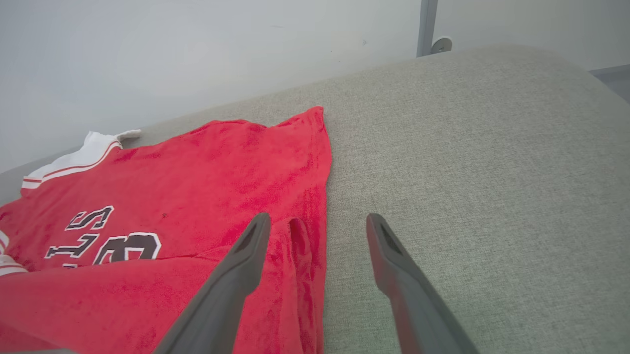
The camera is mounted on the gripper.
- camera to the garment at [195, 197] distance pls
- It's about 23.6cm away.
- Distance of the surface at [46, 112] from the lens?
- 50.0cm or so.
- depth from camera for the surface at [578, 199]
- Close to 17.1cm.
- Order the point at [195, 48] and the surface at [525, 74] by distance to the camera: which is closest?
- Closer: the surface at [525, 74]
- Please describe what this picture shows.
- A red garment with white trim lies on a grey surface in front of a pale backdrop, with two dark gripper fingers reaching in from the bottom edge.
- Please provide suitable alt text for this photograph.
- Two dark gripper fingers are positioned near a red garment spread on a grey surface.
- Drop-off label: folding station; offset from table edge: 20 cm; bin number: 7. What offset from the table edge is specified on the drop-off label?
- 20 cm
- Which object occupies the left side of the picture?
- It is a red garment with white trim and dark lettering outlined in white.
